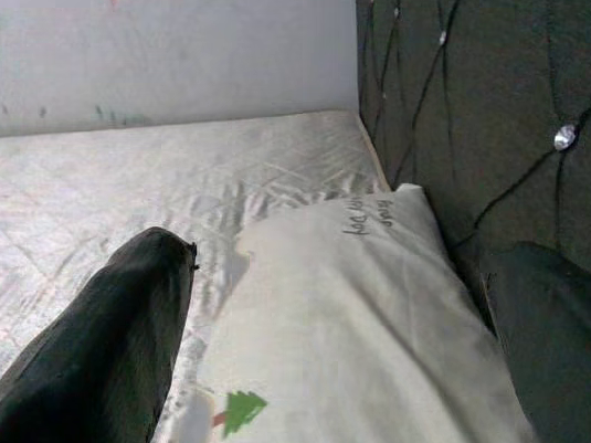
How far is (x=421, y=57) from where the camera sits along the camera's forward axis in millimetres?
641

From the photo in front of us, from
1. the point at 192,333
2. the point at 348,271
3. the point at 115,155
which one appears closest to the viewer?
the point at 348,271

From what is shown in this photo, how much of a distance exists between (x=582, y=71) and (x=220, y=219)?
2.330 ft

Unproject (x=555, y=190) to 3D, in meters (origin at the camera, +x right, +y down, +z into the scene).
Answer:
(0.188, -0.022, 0.323)

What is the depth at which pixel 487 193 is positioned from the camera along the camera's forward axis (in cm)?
44.3

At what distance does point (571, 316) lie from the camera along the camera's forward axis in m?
0.071

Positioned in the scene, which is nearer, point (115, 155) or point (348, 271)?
point (348, 271)

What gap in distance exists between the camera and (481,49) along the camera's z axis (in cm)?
43.9

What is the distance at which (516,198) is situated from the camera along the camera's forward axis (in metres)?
0.382

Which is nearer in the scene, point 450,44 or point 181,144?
point 450,44

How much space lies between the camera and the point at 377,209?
1.932 ft

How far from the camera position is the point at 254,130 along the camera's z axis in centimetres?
130.4

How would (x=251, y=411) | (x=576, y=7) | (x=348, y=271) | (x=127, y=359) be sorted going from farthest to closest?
(x=348, y=271), (x=251, y=411), (x=576, y=7), (x=127, y=359)

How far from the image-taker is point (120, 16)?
1299 millimetres

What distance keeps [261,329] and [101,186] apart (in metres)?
0.808

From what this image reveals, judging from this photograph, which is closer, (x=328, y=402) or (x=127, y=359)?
(x=127, y=359)

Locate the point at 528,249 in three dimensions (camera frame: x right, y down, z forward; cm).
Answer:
(4.7, 0.6, 9.0)

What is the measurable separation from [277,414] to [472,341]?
182 mm

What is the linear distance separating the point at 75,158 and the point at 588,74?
49.37 inches

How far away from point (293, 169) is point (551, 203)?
0.769m

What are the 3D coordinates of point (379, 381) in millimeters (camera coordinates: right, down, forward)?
(66, 125, 346)

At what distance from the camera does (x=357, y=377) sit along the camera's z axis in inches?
13.92

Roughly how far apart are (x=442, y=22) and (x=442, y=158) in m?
0.162
